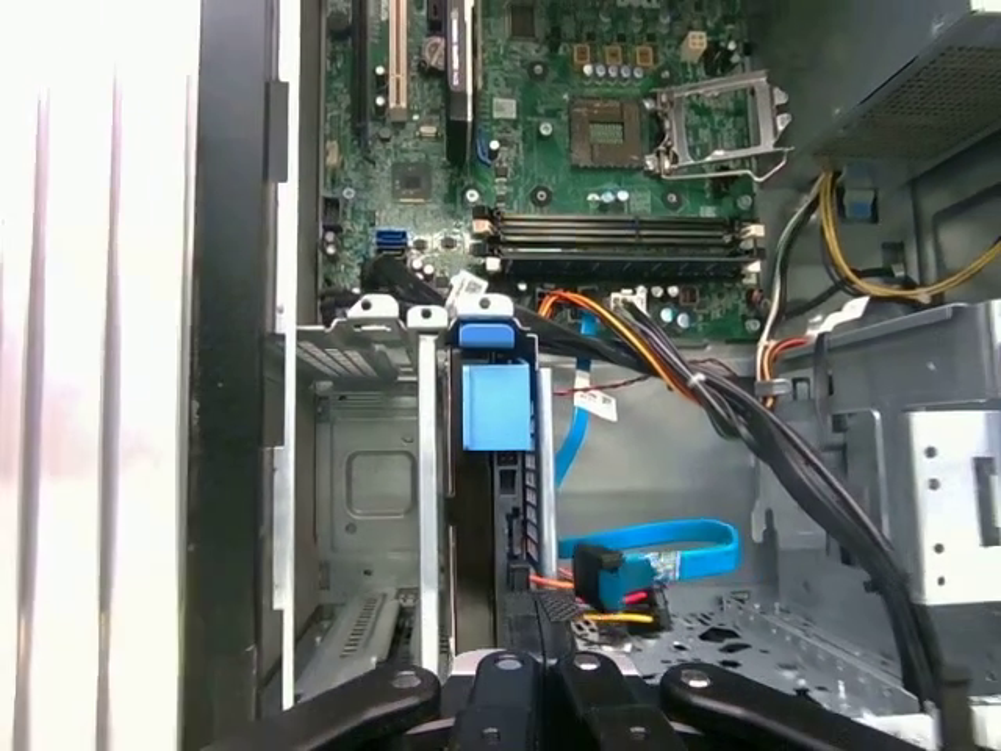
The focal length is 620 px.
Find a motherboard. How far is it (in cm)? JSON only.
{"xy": [516, 141], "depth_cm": 34.6}
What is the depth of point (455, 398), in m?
0.194
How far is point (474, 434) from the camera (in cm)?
18.9
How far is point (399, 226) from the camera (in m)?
0.335
